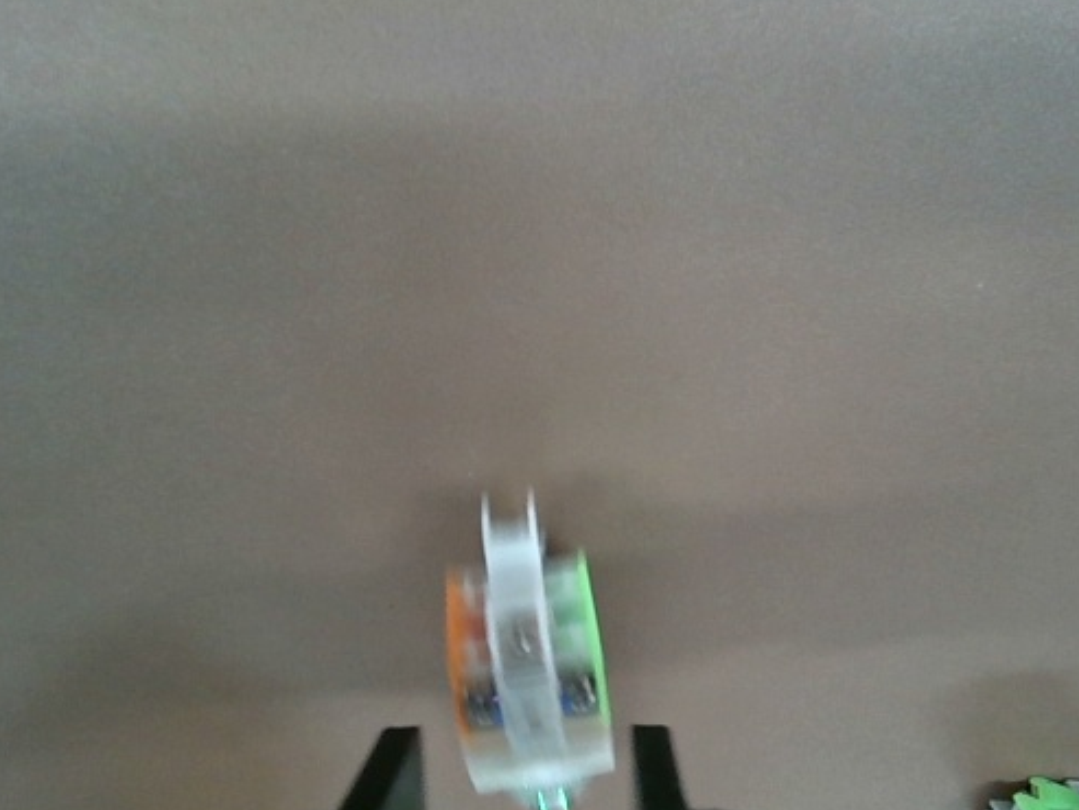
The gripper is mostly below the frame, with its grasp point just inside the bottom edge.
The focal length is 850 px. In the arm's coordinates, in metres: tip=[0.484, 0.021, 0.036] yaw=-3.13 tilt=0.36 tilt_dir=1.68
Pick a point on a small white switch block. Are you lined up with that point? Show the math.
Small white switch block: pixel (521, 675)
Going straight down, the gripper lands at: (527, 759)
Error right in the image: about 0.000 m
Error up in the image: about 0.019 m
Image right, in the arm's axes = (cos(yaw), sin(yaw)) = (cos(-3.13), sin(-3.13)) = (-1.000, -0.012)
Image up, in the arm's axes = (-sin(yaw), cos(yaw)) = (0.012, -1.000)
Move = error right * image right + error up * image up = 0.000 * (-1.000, -0.012) + 0.019 * (0.012, -1.000) = (0.000, -0.019) m
Target = tip + move = (0.484, 0.021) + (0.000, -0.019) = (0.484, 0.002) m
Length of the move = sqrt(0.000^2 + (-0.019)^2) = 0.019 m
Lined up (within 0.02 m)? 0.019 < 0.02, so yes
